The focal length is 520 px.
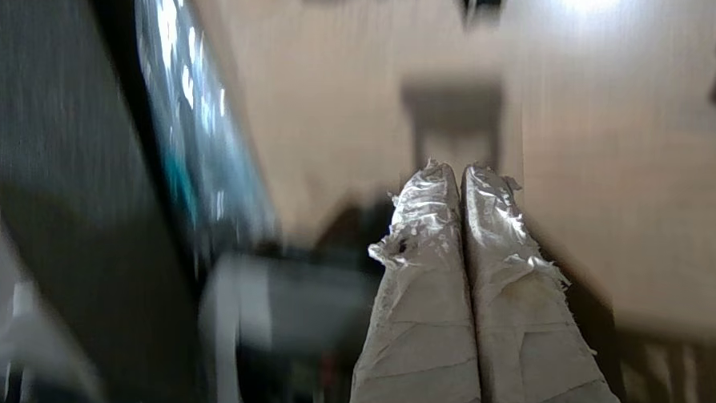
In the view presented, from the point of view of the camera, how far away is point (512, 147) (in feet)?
2.075

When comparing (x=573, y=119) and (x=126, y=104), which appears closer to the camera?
(x=573, y=119)

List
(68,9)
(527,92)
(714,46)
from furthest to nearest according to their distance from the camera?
(68,9)
(527,92)
(714,46)

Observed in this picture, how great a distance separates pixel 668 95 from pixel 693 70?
1.30 inches

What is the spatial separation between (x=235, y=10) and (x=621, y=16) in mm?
527

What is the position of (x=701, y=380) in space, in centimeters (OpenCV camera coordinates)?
(44.4, 23.1, 61.7)

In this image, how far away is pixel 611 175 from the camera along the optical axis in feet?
1.902

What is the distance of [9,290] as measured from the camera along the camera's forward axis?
697mm

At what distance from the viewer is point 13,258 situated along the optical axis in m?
0.701

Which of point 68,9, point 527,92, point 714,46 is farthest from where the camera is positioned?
point 68,9

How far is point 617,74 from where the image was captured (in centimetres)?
53.6

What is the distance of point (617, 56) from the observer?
0.529 meters

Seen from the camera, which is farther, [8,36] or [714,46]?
[8,36]

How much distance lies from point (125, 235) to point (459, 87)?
556 millimetres

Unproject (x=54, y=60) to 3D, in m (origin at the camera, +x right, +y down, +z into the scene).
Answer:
(-0.399, -0.187, 0.734)

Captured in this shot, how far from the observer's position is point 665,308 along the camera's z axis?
0.606 m

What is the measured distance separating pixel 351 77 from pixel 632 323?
0.498 m

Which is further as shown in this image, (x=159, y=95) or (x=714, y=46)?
(x=159, y=95)

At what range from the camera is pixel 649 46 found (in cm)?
50.8

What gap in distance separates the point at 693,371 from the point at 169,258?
81.2 centimetres

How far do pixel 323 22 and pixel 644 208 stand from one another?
0.472m

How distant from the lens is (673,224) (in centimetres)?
56.2

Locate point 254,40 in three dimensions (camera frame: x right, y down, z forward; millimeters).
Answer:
(-149, -234, 781)
